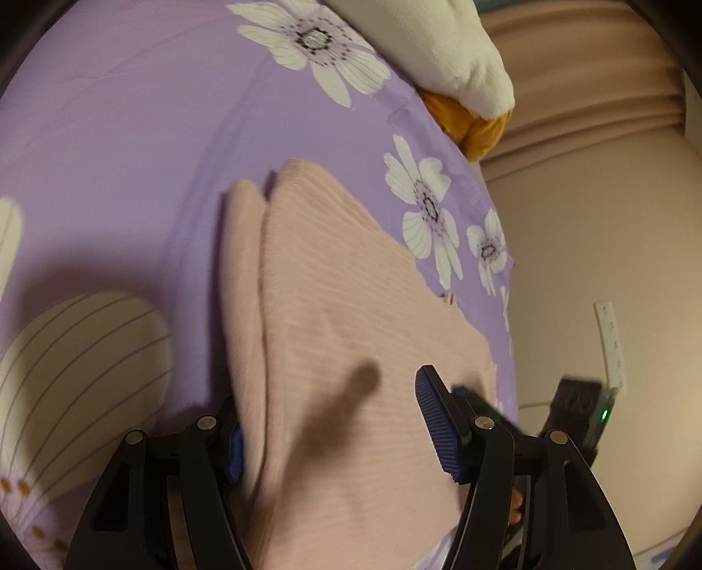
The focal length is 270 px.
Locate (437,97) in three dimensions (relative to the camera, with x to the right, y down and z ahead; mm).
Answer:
(131, -302, 303)

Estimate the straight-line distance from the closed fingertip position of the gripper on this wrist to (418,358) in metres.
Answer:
0.069

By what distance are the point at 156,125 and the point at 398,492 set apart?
0.226 m

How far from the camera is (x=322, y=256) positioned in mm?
129

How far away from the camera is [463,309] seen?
0.318 metres

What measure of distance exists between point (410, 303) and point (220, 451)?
0.515 ft

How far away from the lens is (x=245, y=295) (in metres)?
0.089

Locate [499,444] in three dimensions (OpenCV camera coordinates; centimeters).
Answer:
(4.3, 4.1, 6.1)

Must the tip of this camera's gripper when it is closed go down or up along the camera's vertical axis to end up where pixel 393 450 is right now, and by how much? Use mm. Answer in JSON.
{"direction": "down", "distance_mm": 50}

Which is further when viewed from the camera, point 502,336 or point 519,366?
point 519,366

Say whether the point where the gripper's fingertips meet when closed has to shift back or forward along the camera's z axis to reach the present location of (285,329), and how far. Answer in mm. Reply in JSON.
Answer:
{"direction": "back", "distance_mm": 31}

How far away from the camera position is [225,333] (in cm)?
8.4

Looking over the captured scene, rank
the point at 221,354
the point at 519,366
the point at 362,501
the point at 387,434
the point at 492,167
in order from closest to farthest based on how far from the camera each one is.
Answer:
the point at 221,354 < the point at 362,501 < the point at 387,434 < the point at 519,366 < the point at 492,167

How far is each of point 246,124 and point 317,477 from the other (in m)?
0.176

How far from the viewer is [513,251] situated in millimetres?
1059

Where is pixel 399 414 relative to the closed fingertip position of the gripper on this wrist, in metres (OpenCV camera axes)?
(0.029, 0.031, 0.015)

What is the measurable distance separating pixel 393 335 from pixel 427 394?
0.064 meters

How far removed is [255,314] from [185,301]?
0.025 m

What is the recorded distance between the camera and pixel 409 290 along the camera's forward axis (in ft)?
0.630

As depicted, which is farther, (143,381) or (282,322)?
(282,322)

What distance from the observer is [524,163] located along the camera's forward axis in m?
1.065

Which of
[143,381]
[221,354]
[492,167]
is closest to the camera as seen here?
[143,381]

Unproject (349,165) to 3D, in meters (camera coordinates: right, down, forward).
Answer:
(0.000, -0.104, 0.191)

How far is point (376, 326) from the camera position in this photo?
0.491 ft

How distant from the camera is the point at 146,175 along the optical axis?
72 millimetres

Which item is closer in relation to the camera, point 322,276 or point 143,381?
point 143,381

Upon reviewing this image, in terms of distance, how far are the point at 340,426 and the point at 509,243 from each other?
4.196 feet
